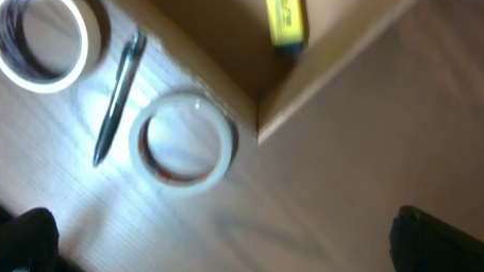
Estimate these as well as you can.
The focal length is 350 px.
If the gripper closed right now aiming at the white tape roll near (37, 81), on which side of the white tape roll near (37, 81), from the camera's view, would the gripper close, left or right? Answer in JSON. Answer: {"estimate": "right"}
If I add a logo on one half, which half keeps it off the white tape roll near (37, 81), left or right? Answer in JSON. Answer: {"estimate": "right"}
